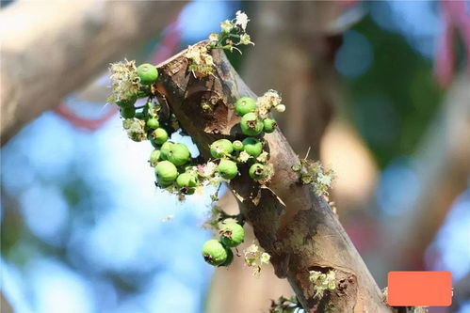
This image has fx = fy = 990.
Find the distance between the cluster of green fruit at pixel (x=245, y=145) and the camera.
45.8 centimeters.

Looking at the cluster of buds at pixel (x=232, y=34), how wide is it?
1.7 centimeters.

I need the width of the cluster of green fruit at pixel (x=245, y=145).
2.4 centimeters.

